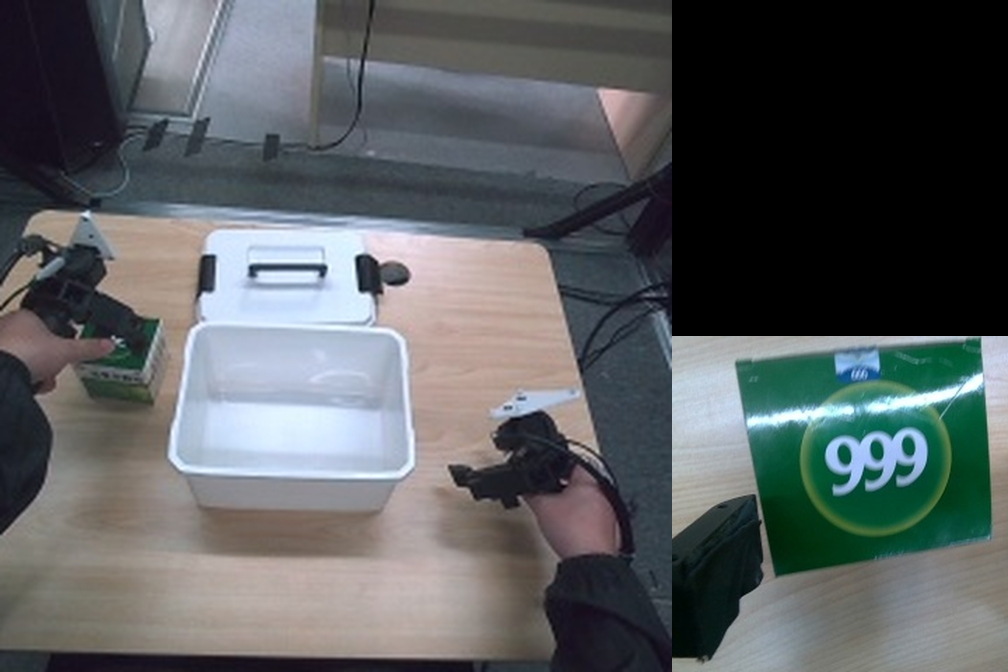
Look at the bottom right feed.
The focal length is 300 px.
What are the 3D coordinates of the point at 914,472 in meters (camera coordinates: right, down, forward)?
(0.027, -0.011, 0.108)

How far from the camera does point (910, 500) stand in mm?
109

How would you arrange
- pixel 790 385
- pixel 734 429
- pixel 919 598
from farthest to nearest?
pixel 919 598 > pixel 734 429 > pixel 790 385

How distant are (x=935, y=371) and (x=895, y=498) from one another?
0.046 metres

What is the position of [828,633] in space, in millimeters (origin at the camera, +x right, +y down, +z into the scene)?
(-7, 84, 198)

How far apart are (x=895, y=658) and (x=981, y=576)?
0.081 m

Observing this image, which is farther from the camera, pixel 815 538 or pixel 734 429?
pixel 734 429

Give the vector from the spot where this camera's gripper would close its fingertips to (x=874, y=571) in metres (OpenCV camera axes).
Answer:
(0.003, 0.036, 0.081)

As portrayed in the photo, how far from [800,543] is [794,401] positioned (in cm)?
4.9

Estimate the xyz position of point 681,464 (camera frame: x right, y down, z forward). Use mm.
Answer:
(-89, -23, 179)

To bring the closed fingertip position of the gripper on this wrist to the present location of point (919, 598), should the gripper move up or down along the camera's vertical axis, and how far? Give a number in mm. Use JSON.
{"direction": "down", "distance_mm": 55}

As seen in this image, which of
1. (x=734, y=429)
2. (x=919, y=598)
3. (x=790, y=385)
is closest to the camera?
(x=790, y=385)

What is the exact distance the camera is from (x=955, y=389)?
10.4cm

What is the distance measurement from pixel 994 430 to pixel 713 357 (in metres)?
0.171

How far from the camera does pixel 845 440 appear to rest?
0.345ft

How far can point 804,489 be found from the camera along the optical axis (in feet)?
0.353

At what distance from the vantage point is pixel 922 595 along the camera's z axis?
198 mm

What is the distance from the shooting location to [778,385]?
0.102m

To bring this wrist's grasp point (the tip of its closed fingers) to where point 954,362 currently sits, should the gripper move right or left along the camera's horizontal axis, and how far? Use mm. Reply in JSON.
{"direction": "right", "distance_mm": 20}

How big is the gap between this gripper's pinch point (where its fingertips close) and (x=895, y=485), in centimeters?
1.5

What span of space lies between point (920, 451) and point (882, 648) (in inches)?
5.91

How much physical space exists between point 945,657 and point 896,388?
0.613ft

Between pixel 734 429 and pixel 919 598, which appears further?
pixel 919 598

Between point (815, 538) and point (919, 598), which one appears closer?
point (815, 538)

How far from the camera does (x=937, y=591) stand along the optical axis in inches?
7.79

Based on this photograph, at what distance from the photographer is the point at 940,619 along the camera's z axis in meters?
0.201

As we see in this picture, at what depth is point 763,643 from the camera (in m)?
0.196
